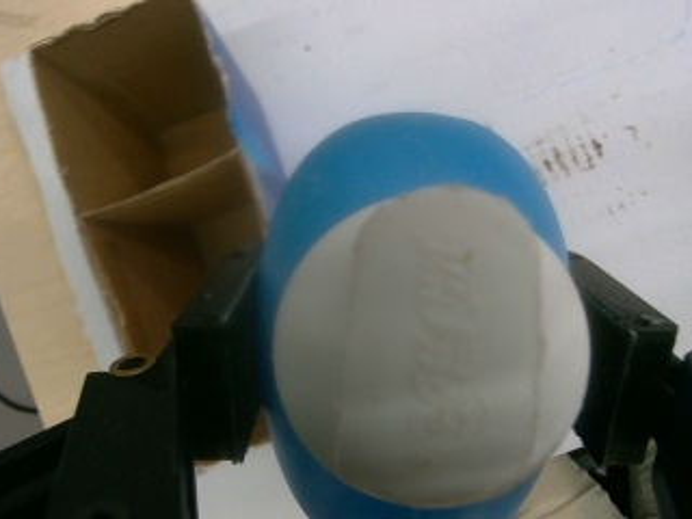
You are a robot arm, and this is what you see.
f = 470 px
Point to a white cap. <431, 347>
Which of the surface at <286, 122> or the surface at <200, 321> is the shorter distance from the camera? The surface at <200, 321>
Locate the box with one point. <145, 204>
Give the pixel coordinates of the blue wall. Not in view
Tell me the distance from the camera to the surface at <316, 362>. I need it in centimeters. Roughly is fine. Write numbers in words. Seven centimetres
